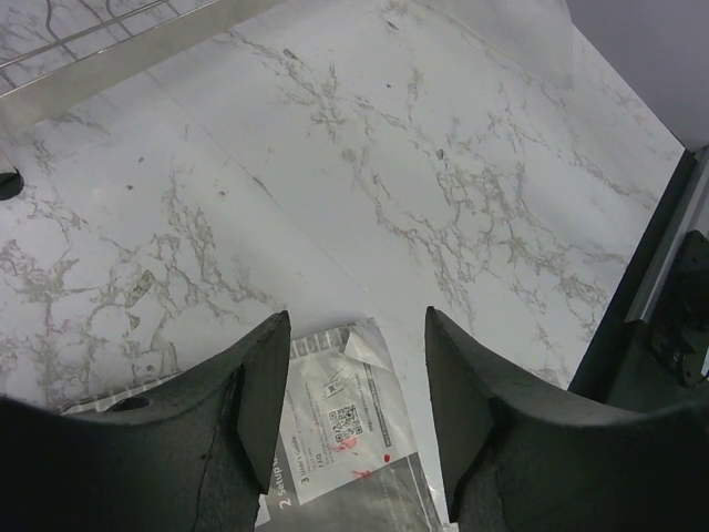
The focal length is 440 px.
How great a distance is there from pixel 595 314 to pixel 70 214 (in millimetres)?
450

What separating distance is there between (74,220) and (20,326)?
0.232 ft

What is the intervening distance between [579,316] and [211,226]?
0.345 m

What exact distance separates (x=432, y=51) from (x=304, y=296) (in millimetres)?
308

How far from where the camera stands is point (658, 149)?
0.569 metres

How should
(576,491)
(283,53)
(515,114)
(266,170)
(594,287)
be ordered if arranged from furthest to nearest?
(515,114)
(594,287)
(283,53)
(266,170)
(576,491)

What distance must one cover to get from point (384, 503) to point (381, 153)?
0.902ft

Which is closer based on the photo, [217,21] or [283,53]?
[217,21]

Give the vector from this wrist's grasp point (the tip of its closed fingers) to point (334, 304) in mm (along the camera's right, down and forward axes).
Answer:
(-18, 9, 173)

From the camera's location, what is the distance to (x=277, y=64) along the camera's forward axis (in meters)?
0.371

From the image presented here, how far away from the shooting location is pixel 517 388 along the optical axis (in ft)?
0.266

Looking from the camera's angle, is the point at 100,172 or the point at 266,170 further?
the point at 266,170

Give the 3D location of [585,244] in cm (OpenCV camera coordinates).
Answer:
(23.5, -2.4, 45.2)

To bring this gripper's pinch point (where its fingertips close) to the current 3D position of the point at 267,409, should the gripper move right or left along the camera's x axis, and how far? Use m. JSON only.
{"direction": "left", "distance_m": 0.022}

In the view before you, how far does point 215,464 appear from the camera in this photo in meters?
0.074

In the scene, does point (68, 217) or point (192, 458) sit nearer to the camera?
point (192, 458)

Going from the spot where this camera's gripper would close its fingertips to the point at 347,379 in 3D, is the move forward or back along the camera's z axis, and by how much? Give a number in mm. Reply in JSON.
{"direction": "forward", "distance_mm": 145}

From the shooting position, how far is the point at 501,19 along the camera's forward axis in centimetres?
51.8

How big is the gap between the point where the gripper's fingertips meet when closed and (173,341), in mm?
172

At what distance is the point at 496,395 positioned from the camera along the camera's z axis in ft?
0.253

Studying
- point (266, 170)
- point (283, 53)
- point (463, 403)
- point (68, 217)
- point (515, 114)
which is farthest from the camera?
point (515, 114)

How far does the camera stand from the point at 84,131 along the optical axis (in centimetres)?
29.2

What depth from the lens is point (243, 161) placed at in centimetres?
33.0

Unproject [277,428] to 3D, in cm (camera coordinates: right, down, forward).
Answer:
(-2.4, 4.7, 12.6)

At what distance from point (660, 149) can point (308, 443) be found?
0.590 meters

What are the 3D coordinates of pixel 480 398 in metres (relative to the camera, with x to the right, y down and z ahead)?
(0.022, 0.024, 0.079)

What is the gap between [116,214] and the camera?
283 millimetres
